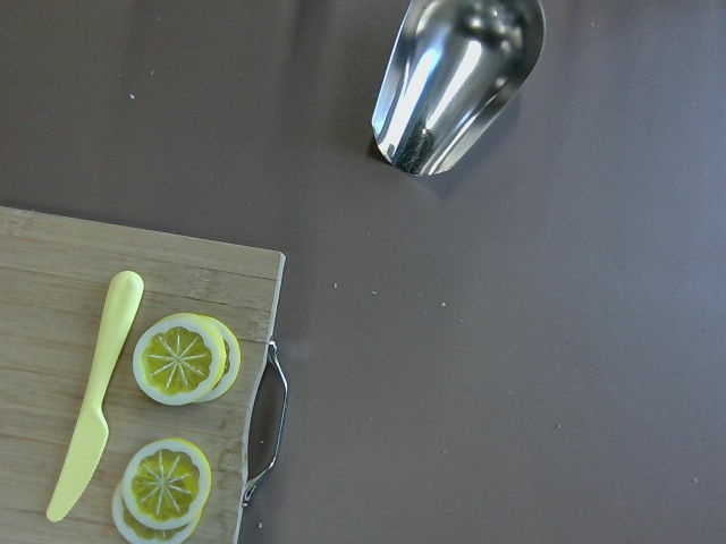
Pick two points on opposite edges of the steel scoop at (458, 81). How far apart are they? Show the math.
True span ≈ 8.9 cm
Edges: (390, 60), (511, 98)
Apparent span = √((511 - 390)² + (98 - 60)²) = 127 px
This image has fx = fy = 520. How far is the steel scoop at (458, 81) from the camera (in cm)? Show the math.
Depth = focal length × true span / apparent span = 520 × 8.9 / 127 = 36.4 cm
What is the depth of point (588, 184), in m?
0.40
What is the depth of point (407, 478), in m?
0.38
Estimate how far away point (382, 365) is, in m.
0.38
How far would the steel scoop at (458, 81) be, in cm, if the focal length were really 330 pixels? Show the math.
Depth = focal length × true span / apparent span = 330 × 8.9 / 127 = 23.1 cm
